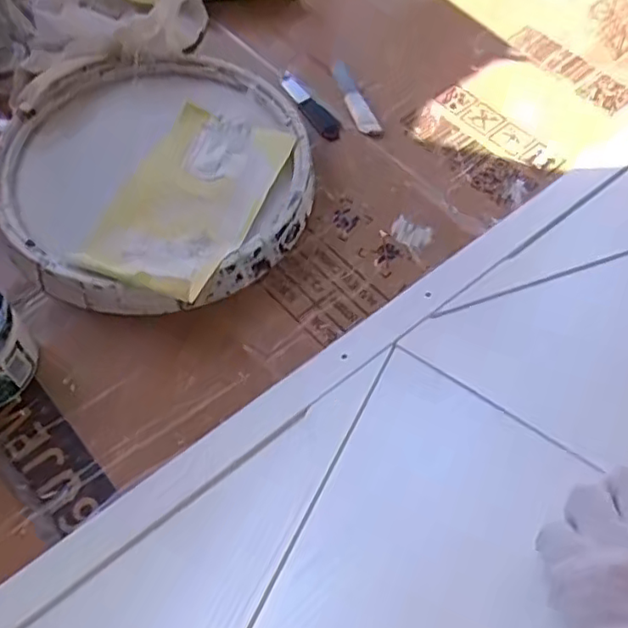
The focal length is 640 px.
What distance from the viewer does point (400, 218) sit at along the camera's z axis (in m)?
0.64

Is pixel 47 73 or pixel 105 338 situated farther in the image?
pixel 47 73

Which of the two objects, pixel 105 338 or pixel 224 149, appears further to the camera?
pixel 224 149

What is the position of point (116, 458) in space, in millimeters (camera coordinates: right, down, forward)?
(-153, 112, 495)

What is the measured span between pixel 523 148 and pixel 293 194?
26.8 cm

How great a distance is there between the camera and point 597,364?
21.52 inches

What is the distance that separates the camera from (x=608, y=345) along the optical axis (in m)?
0.54

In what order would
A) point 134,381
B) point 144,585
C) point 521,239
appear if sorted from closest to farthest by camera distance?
1. point 144,585
2. point 134,381
3. point 521,239

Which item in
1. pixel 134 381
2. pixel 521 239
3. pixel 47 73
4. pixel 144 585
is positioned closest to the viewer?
pixel 144 585

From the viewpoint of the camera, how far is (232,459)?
1.578 ft

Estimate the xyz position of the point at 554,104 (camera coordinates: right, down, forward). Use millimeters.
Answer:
(302, -262, 803)

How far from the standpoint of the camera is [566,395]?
0.56m

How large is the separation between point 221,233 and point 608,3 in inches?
26.67

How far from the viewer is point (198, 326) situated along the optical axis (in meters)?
0.56

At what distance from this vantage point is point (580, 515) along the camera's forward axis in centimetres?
32.3

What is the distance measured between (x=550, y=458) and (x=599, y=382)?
172 millimetres

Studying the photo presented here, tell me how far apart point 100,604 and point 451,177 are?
1.682 feet

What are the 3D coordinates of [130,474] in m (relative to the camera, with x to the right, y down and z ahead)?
(-0.141, 0.123, 0.489)

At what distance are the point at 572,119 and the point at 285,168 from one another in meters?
0.41

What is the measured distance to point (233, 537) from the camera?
0.46 meters

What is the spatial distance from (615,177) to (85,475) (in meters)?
0.54

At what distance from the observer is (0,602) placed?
1.387 feet

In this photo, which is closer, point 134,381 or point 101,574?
point 101,574
